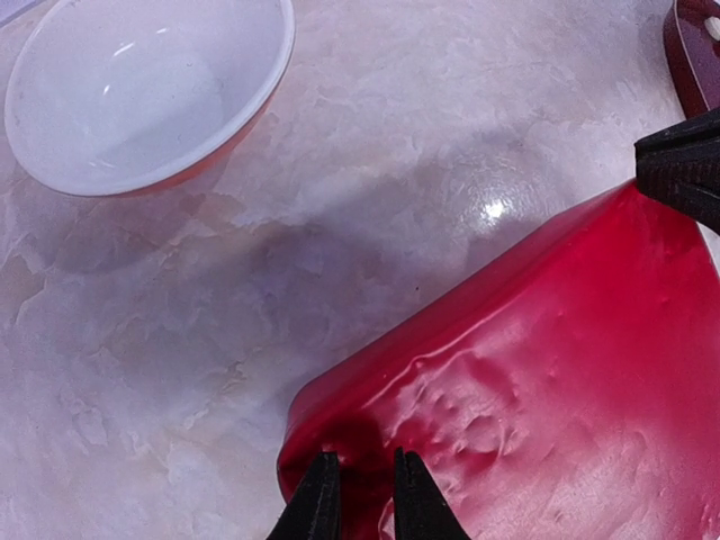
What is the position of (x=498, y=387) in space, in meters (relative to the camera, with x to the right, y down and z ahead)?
(0.036, 0.030, 0.097)

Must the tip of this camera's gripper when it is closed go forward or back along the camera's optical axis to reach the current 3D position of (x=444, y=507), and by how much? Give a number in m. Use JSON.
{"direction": "back", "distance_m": 0.029}

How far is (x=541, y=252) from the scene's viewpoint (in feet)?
0.366

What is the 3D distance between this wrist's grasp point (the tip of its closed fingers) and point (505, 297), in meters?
0.058

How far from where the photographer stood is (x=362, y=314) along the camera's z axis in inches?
6.43

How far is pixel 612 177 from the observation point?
193 mm

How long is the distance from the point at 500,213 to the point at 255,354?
0.414ft

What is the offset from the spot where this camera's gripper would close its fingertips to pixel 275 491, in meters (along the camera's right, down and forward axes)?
(-0.038, 0.042, 0.054)

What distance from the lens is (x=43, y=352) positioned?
5.51 inches

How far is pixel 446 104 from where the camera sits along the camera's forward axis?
7.19 inches

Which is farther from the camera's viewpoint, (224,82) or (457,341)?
(224,82)

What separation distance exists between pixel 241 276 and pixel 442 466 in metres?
0.108

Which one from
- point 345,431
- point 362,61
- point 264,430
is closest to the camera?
point 345,431

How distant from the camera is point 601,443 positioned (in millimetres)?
100

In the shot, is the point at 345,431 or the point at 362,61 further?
the point at 362,61

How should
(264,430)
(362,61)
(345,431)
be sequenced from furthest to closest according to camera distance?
(362,61) → (264,430) → (345,431)

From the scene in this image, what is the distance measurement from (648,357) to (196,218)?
18.2 cm

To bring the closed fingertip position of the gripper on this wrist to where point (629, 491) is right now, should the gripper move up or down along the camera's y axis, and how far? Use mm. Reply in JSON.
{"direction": "down", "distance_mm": 24}

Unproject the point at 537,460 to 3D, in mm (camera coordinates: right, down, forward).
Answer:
(50, 53, 96)

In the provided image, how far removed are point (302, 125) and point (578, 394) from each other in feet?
0.503

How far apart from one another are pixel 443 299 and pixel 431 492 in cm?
9.9

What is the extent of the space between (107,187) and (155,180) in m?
0.016

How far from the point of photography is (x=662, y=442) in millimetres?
103

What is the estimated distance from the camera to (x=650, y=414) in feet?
0.340

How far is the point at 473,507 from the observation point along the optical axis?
9.2 cm

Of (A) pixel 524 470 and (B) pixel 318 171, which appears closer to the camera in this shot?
(A) pixel 524 470

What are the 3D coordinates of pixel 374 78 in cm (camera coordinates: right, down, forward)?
(0.6, -9.4, 17.9)
